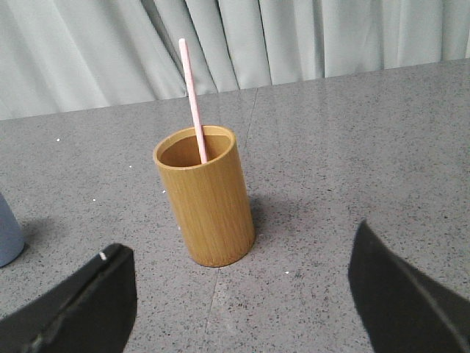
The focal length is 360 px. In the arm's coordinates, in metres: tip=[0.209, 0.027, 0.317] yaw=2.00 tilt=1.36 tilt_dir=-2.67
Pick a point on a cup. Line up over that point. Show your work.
Cup: pixel (206, 193)
Where the gripper would land: below the image
Gap right in the image ≈ -0.049 m
Gap up in the image ≈ 0.185 m
Image right, in the arm's axes = (cos(yaw), sin(yaw)) = (cos(2.00), sin(2.00)) = (-0.416, 0.909)
Image up, in the arm's axes = (-sin(yaw), cos(yaw)) = (-0.909, -0.416)
Move = gap right · image right + gap up · image up = -0.049 · (-0.416, 0.909) + 0.185 · (-0.909, -0.416) = (-0.148, -0.122) m
Target = tip + move = (0.209, 0.027) + (-0.148, -0.122) = (0.061, -0.095) m
Distance to move = √((-0.148)² + (-0.122)²) = 0.192 m
Lined up before moving (within 0.02 m)? 0.192 ≥ 0.02, so no
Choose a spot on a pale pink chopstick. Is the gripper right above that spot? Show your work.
Pale pink chopstick: pixel (183, 47)
Where the gripper would land: below the image
Gap right in the image ≈ -0.052 m
Gap up in the image ≈ 0.288 m
Image right, in the arm's axes = (cos(yaw), sin(yaw)) = (cos(2.00), sin(2.00)) = (-0.416, 0.909)
Image up, in the arm's axes = (-sin(yaw), cos(yaw)) = (-0.909, -0.416)
Move = gap right · image right + gap up · image up = -0.052 · (-0.416, 0.909) + 0.288 · (-0.909, -0.416) = (-0.240, -0.167) m
Target = tip + move = (0.209, 0.027) + (-0.240, -0.167) = (-0.031, -0.140) m
Distance to move = √((-0.240)² + (-0.167)²) = 0.292 m
Lined up (within 0.02 m)? 0.292 ≥ 0.02, so no
